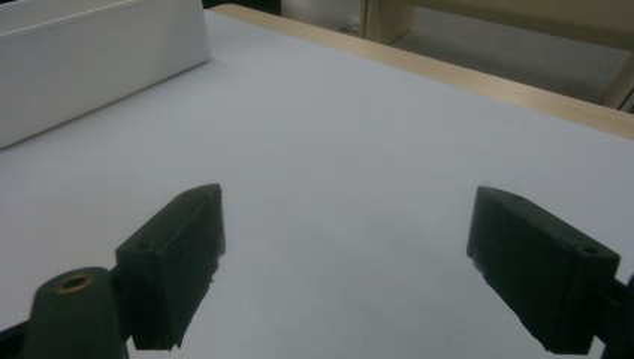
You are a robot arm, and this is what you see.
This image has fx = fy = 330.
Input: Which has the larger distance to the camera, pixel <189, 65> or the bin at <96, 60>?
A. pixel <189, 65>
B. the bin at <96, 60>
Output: A. pixel <189, 65>
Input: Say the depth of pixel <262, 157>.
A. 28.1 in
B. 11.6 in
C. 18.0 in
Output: B. 11.6 in
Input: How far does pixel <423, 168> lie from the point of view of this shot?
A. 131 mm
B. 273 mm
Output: B. 273 mm
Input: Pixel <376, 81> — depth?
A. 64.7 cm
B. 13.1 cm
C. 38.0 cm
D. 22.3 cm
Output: C. 38.0 cm
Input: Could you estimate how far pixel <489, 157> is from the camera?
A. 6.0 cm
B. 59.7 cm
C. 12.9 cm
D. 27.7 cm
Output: D. 27.7 cm
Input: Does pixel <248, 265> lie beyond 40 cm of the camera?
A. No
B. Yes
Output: A. No
